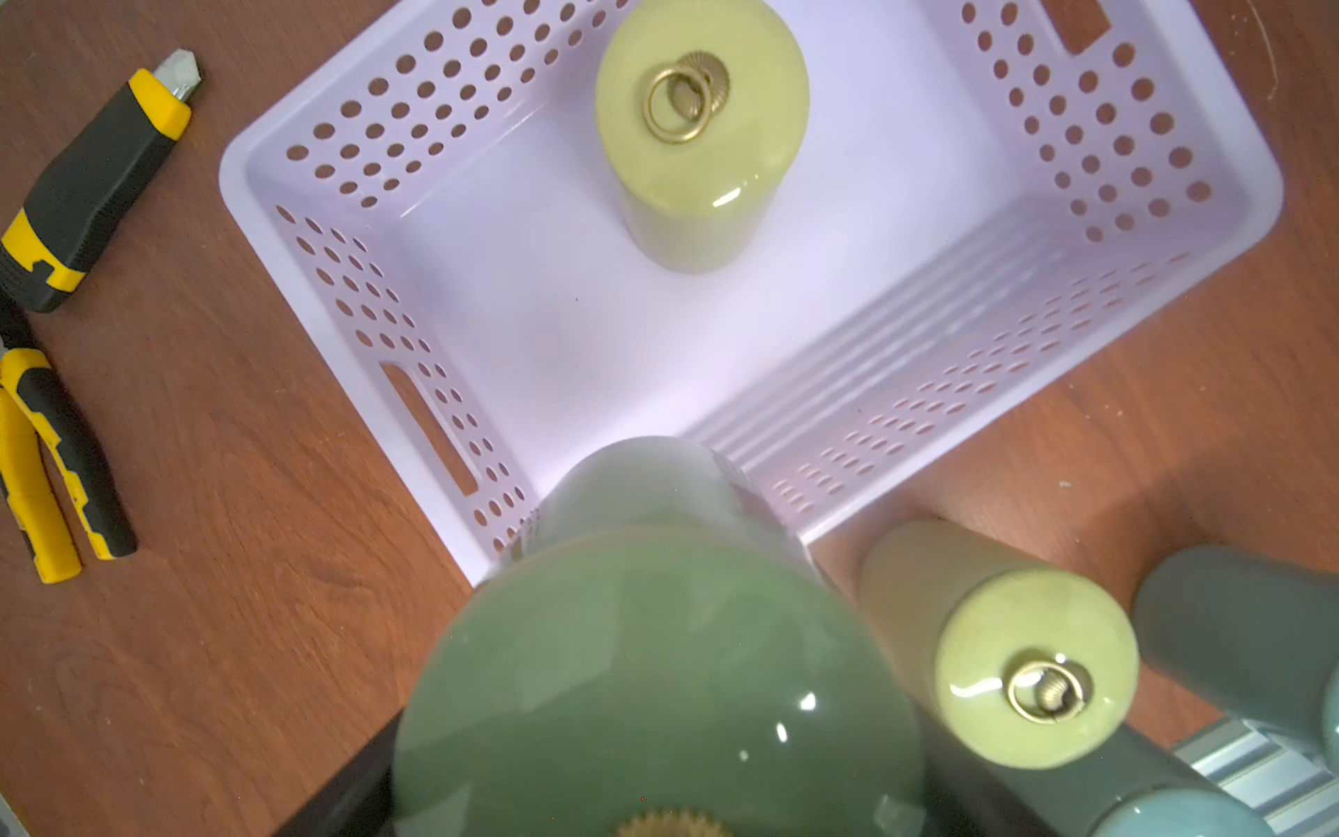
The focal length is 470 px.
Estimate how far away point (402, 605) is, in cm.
28.6
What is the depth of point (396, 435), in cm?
19.6
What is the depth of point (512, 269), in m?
0.268
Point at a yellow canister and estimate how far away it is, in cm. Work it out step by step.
Position in the image: (704, 77)
Endpoints: (601, 136), (803, 136)
Size in the image = 803 - 601 = 202 px
Real size ≈ 7.6 cm
Distance from the camera = focal length × real size / size in the image = 470 × 7.6 / 202 = 17.7 cm
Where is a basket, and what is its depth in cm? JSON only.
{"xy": [1020, 187], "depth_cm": 25.4}
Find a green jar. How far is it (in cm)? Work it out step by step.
Position in the image: (653, 556)
Endpoints: (443, 637), (869, 637)
Size in the image = 869 - 443 = 426 px
Real size ≈ 6.3 cm
Distance from the camera = focal length × real size / size in the image = 470 × 6.3 / 426 = 7.0 cm
